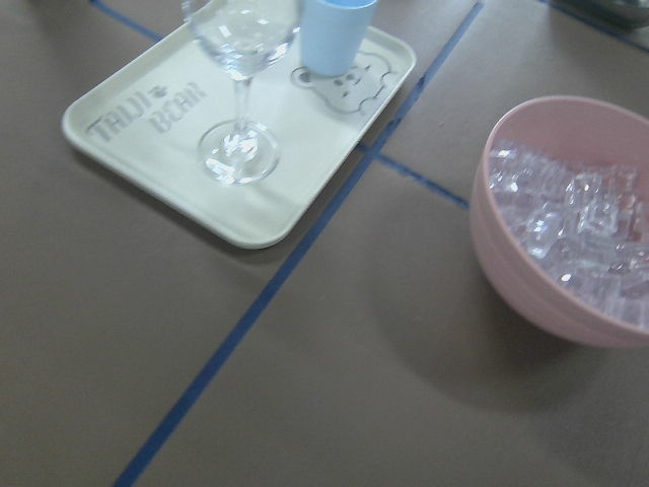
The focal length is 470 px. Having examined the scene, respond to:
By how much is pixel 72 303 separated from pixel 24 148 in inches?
6.14

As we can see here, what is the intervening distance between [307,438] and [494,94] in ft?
1.335

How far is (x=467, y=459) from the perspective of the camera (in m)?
0.318

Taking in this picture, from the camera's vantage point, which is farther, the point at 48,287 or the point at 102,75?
the point at 102,75

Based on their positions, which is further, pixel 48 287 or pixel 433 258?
pixel 433 258

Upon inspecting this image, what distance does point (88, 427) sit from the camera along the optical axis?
296 mm

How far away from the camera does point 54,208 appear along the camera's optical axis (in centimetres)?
37.1

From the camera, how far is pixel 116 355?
32.1 centimetres

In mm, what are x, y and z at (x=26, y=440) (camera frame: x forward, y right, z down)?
(287, -182, 119)

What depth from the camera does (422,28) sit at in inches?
21.89

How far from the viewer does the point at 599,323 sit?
0.947 ft

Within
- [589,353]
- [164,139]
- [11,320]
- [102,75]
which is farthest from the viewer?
[102,75]

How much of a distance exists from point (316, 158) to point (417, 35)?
0.756 feet

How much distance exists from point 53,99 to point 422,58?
0.376 m

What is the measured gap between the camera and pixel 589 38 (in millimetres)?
598

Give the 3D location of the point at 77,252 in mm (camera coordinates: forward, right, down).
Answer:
(355, -186, 4)

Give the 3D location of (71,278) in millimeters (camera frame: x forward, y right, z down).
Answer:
(344, -185, 23)

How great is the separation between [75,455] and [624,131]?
484 millimetres

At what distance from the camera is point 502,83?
52.6 centimetres

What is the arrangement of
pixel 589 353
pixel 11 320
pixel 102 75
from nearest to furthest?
pixel 11 320
pixel 589 353
pixel 102 75

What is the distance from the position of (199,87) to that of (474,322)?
0.331 metres

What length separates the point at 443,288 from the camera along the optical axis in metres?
0.382

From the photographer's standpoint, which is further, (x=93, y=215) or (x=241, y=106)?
(x=241, y=106)
